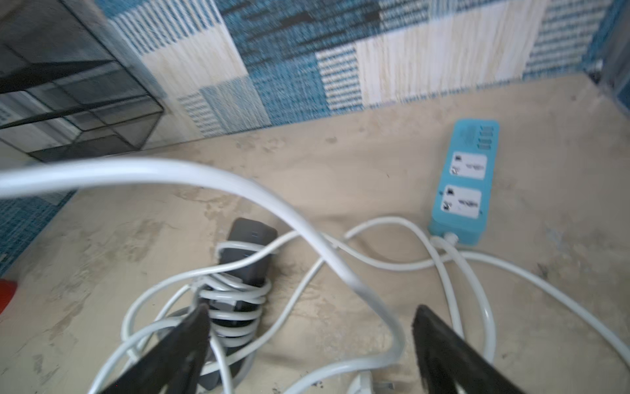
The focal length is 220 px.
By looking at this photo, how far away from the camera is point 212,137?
0.585 meters

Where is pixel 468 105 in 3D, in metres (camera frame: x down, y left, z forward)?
(-0.134, -0.254, 0.357)

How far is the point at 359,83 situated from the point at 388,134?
0.376ft

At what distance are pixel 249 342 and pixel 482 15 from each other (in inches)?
19.33

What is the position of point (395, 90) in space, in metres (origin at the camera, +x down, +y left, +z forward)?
(-0.180, -0.155, 0.408)

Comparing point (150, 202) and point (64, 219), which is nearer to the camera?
point (150, 202)

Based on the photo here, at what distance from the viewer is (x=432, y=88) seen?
1.287 ft

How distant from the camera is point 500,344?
0.191 meters

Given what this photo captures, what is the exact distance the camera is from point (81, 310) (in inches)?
14.35

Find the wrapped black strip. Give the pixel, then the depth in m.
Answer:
(252, 235), 0.266 m

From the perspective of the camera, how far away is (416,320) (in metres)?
0.094

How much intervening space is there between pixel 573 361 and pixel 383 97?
393 mm

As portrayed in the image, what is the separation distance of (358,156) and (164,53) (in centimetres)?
42.6

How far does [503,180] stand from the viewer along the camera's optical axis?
0.268m

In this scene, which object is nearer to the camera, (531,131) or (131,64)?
(531,131)

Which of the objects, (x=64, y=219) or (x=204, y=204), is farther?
(x=64, y=219)

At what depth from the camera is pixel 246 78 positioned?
45.0 centimetres

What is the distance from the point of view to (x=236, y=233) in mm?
271
